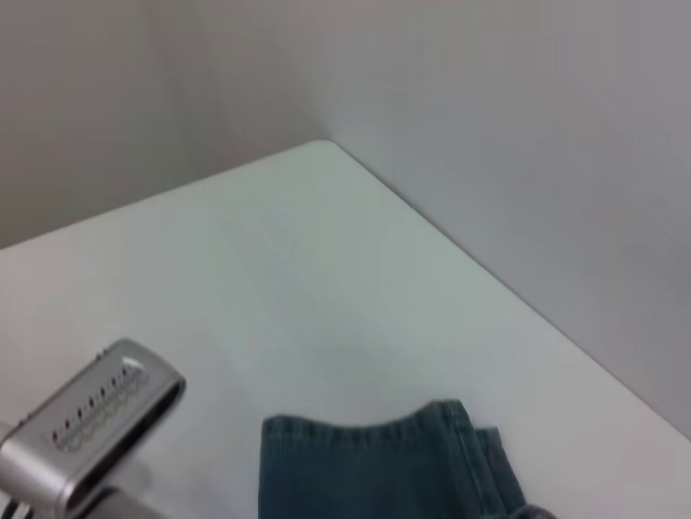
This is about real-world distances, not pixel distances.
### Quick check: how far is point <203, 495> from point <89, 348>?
216 mm

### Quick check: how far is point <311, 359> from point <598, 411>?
249 mm

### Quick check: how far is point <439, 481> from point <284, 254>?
322 mm

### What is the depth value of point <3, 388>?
It's about 611 mm away.

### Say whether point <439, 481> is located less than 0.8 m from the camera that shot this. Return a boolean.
true

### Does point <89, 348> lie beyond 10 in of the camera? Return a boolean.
true

